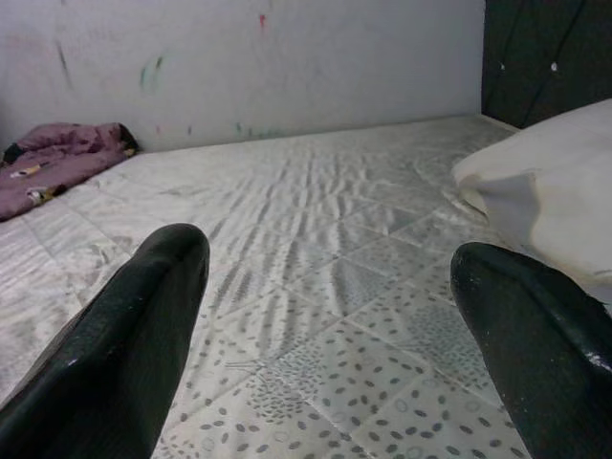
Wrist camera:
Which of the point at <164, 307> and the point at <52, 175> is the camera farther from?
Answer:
Out of the point at <164, 307> and the point at <52, 175>, the one further from the camera is the point at <52, 175>.
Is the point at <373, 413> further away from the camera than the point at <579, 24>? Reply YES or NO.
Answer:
NO
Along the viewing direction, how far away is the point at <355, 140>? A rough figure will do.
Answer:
Along the camera's viewing axis, the point at <355, 140> is 1211 millimeters out.
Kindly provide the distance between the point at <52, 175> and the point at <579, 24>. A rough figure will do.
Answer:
The point at <52, 175> and the point at <579, 24> sit about 1391 millimeters from each other.
